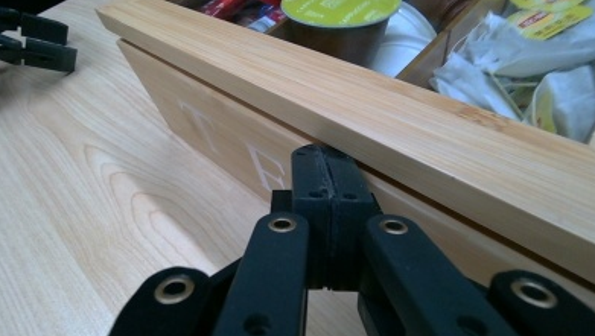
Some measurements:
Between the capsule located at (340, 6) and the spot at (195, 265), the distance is 141 millimetres.
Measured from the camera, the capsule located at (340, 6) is 139 millimetres away.
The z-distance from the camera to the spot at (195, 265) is 170 millimetres.
